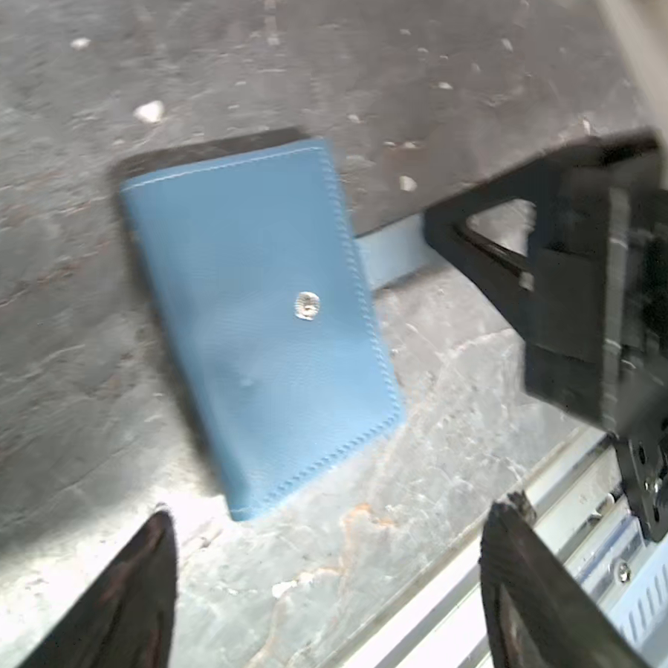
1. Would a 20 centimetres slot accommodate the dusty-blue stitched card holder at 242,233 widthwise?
yep
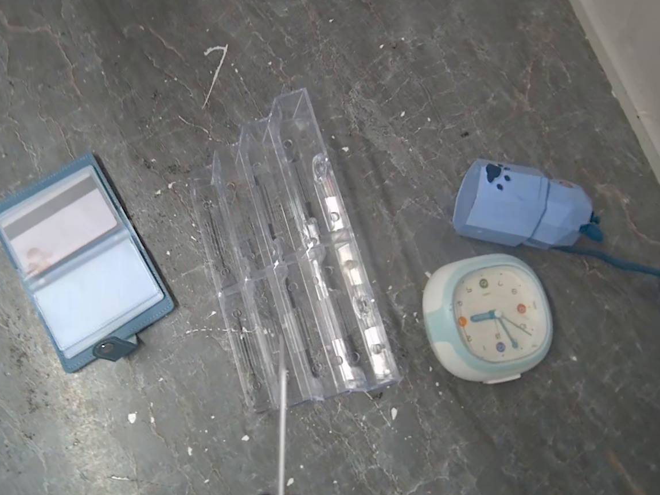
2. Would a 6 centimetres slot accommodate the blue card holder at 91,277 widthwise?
nope
